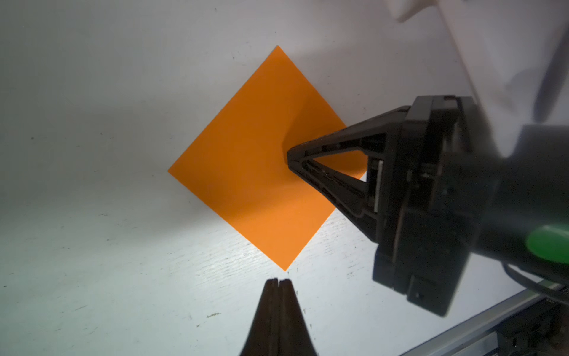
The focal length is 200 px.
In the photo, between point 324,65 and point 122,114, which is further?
point 324,65

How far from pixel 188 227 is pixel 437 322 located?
0.896 ft

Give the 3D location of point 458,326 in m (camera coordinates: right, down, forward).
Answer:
(0.201, 0.159, 0.224)

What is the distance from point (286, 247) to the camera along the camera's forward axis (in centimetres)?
16.8

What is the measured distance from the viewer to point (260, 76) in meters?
0.149

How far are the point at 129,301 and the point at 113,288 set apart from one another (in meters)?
0.014

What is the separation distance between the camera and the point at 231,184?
0.153 metres

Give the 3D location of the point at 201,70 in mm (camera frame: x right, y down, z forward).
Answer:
(-56, -69, 140)

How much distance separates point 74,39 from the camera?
0.405ft

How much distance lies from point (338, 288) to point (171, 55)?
221 mm

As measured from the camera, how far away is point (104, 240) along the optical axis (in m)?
0.138

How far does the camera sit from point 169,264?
14.9 cm

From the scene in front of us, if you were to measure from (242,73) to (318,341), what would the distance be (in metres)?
0.226

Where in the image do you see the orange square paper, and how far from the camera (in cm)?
[246,166], 15.4 cm

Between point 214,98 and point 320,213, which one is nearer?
point 214,98

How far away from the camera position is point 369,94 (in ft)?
0.558

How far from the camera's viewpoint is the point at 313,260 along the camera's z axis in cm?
17.4
